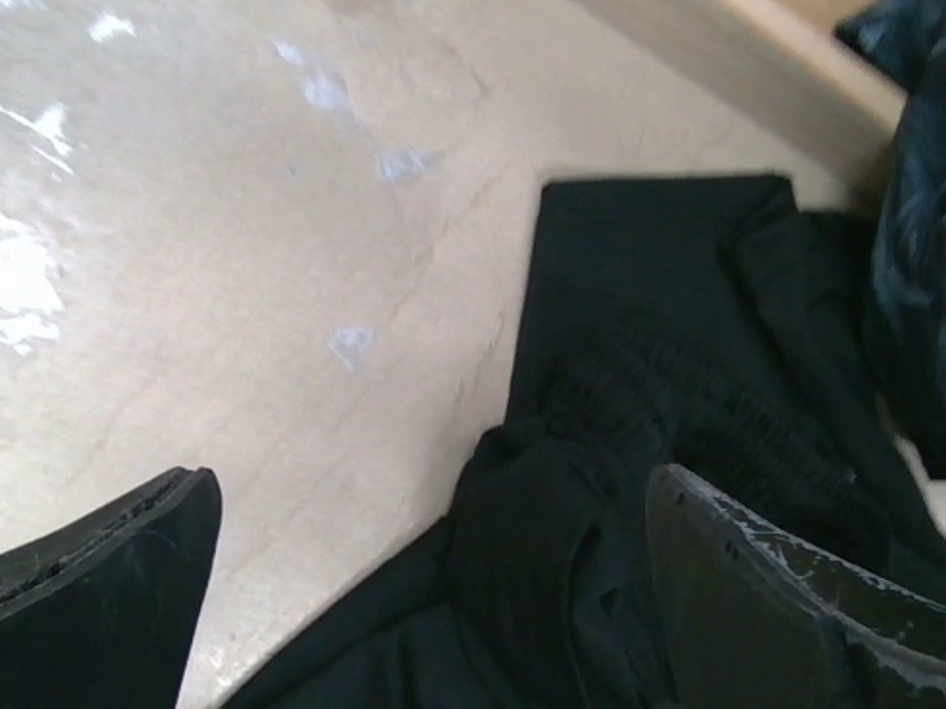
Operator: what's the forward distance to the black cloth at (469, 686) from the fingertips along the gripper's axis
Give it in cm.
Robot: 3.3cm.
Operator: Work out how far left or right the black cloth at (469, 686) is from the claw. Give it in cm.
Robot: 0.6cm right.
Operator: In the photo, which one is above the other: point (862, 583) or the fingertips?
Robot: The fingertips.
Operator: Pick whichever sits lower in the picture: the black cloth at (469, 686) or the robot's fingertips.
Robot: The black cloth at (469, 686).
